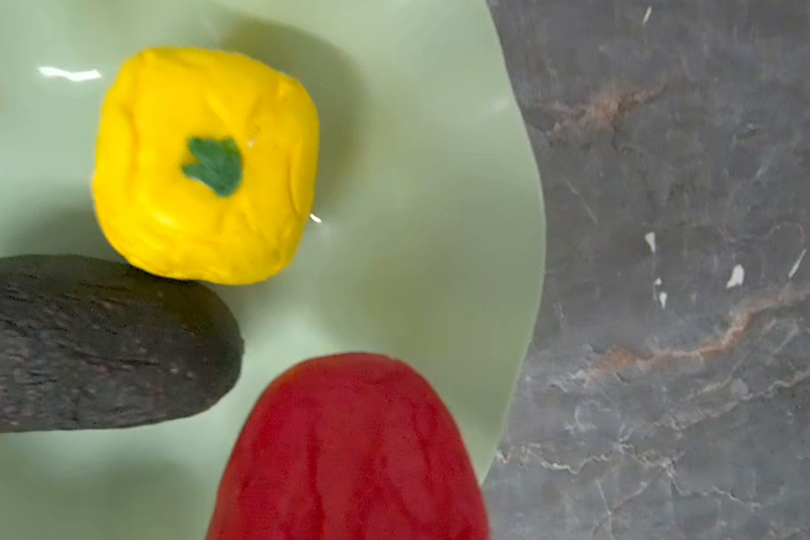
Query: Turning the picture a quarter turn clockwise, is the dark speckled avocado then above or below the yellow fruit near [205, 153]? Answer in JSON.
Result: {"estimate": "above"}
Query: Which of the dark speckled avocado or the yellow fruit near [205, 153] has the larger y coordinate if y increases upward in the image? Answer in JSON.
Result: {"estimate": "the yellow fruit"}
Query: Suppose a light puff of air blows the yellow fruit near [205, 153] slightly toward the camera's right. Do the yellow fruit near [205, 153] and the dark speckled avocado end up closer together or further apart? Answer in JSON.
Result: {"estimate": "further apart"}
Query: Scanning this photo from top to bottom, which of the yellow fruit near [205, 153] or the dark speckled avocado do you reach last? Answer in JSON.
Result: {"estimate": "the dark speckled avocado"}
